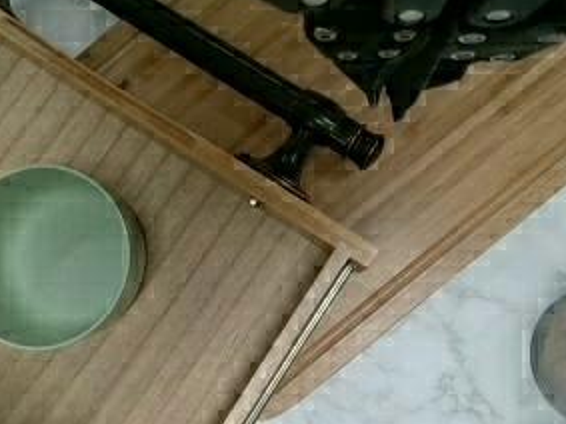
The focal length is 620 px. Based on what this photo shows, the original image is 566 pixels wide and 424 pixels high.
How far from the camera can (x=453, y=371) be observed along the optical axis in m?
0.42

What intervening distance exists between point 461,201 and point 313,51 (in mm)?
149

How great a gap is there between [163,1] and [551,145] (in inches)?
11.59

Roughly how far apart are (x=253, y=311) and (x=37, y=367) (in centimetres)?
15.4

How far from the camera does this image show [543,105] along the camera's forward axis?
0.43 meters

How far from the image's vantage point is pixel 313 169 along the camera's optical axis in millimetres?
437

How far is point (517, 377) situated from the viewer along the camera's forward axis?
42.2 centimetres

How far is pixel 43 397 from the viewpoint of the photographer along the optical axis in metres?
0.42

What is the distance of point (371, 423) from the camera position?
425 mm

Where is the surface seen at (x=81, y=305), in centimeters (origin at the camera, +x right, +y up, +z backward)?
(-13.8, -6.3, -41.9)

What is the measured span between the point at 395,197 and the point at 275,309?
4.49 inches

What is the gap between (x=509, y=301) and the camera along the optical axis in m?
0.43

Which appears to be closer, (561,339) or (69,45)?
(561,339)

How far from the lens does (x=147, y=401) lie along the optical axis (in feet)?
1.36

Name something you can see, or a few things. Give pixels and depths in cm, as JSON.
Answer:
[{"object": "black bar handle", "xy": [235, 69], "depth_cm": 37.6}, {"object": "drawer floor", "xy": [215, 309], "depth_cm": 41.7}, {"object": "green bowl", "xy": [45, 255], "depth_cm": 42.3}]

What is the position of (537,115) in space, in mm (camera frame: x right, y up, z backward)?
(175, 67, -431)
